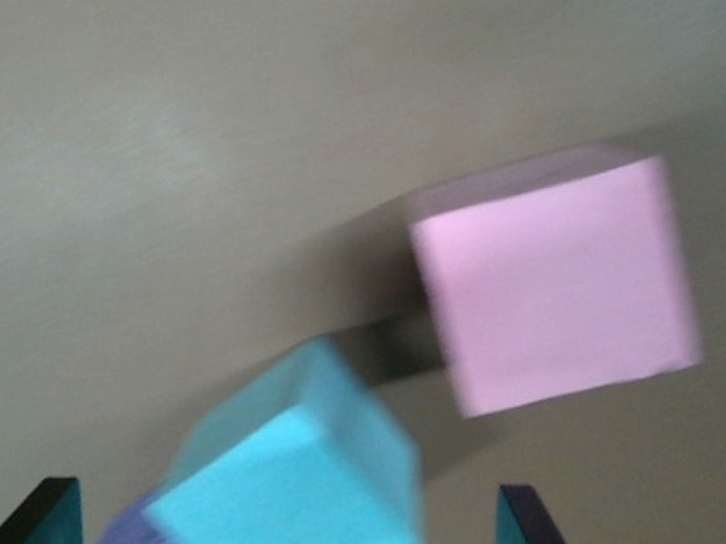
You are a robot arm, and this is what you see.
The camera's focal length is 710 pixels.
Scanning the picture right to left like Arabic text, which would you reach first, the pink block located at (x=549, y=256) or the blue block located at (x=289, y=497)?
[a] the pink block
[b] the blue block
a
Which of the gripper's sides, left or right, faces away from the pink block located at (x=549, y=256) from the wrist camera's view?
[a] right
[b] left
b
